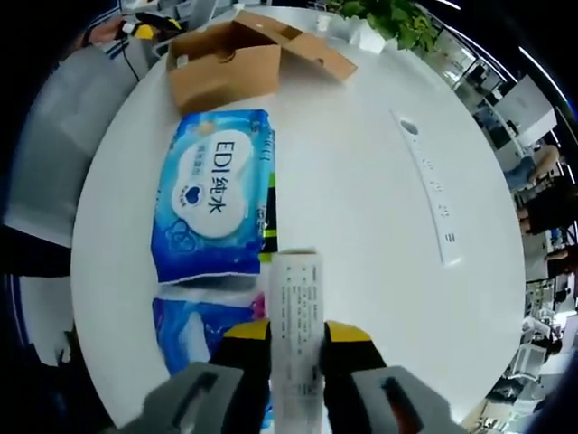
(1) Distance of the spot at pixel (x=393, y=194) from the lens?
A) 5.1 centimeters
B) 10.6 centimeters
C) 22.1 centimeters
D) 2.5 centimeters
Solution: C
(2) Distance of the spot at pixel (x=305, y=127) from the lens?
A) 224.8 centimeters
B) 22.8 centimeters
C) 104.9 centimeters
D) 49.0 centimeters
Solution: B
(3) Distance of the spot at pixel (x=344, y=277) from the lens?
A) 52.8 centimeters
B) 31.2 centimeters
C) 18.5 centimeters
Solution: C
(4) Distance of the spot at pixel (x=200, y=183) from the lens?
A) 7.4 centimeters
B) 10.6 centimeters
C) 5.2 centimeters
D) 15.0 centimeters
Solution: D
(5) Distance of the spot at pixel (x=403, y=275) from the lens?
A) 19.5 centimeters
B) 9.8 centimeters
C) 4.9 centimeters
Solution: A
